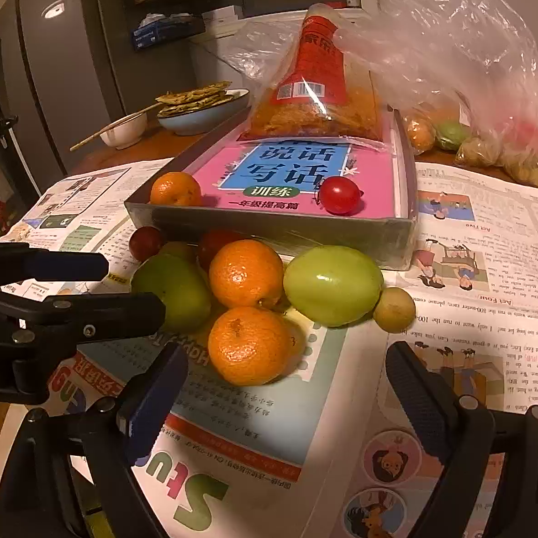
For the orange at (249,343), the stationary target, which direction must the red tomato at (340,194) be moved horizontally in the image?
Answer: left
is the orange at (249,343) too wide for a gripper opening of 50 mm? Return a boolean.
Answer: false
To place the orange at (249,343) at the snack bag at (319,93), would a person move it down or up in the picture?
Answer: up
